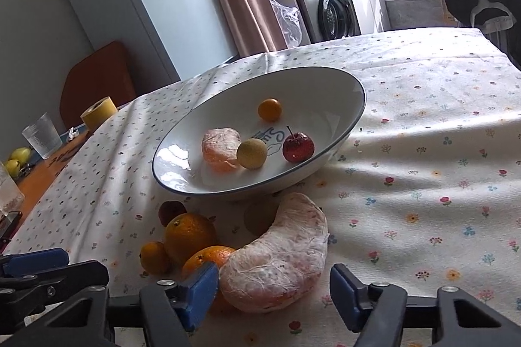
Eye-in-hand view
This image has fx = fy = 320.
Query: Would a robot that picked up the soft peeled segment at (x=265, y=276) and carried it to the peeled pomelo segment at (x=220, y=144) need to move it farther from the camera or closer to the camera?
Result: Farther
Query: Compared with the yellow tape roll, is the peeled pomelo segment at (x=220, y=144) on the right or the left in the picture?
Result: Right
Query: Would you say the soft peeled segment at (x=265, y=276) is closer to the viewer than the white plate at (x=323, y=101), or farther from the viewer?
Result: Closer
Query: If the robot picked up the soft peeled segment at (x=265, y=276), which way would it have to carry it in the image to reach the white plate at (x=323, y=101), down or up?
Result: Up
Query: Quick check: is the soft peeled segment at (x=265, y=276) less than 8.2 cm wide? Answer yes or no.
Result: Yes
